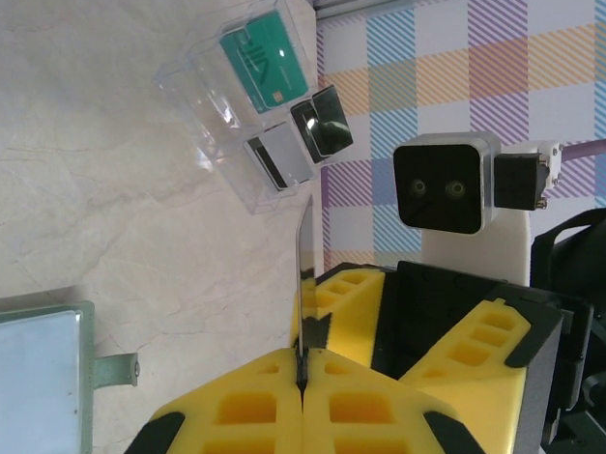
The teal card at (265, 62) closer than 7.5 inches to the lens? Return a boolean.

false

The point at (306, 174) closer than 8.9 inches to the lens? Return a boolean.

false

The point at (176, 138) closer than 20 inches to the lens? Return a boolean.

true

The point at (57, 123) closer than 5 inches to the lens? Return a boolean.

false

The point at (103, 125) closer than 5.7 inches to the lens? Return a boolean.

false

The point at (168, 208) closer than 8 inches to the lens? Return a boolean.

false

